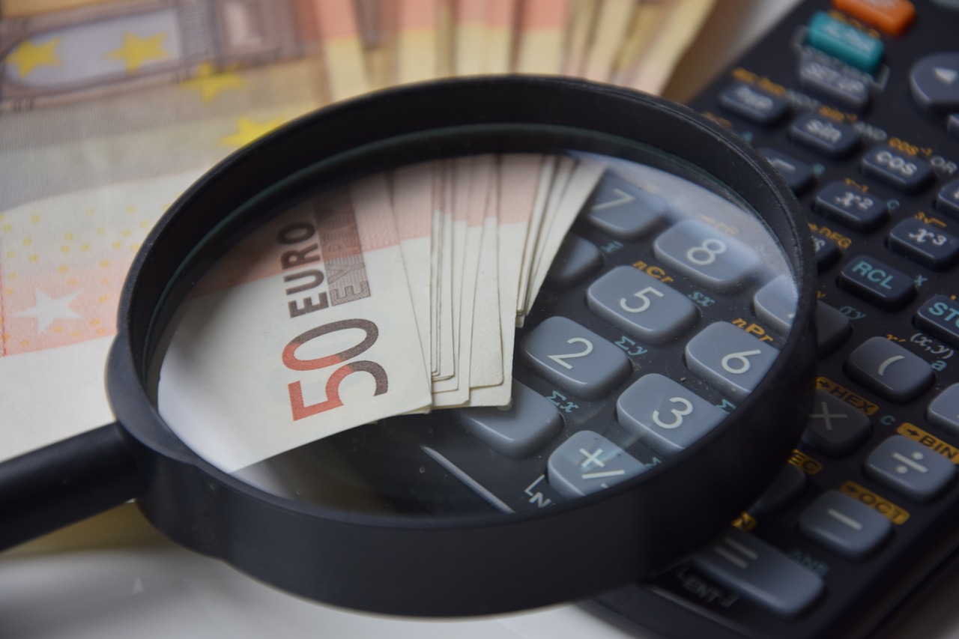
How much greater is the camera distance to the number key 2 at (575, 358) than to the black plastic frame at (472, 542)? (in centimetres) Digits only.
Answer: 2.5
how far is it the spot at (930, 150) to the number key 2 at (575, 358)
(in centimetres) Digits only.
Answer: 6.3
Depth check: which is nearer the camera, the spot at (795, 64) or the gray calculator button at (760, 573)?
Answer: gray calculator button at (760, 573)
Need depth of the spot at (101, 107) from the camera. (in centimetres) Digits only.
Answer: 25.9
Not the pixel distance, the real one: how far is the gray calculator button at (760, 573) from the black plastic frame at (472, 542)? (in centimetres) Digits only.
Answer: 3.3
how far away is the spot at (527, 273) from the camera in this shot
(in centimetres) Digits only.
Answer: 20.0
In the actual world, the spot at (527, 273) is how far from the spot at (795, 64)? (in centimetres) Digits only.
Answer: 6.3
